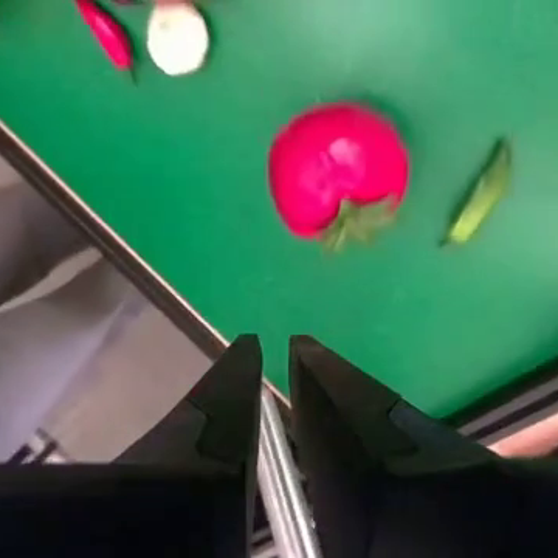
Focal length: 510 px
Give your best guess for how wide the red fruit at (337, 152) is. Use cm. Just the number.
6.5
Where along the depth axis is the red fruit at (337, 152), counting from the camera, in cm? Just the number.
22.9
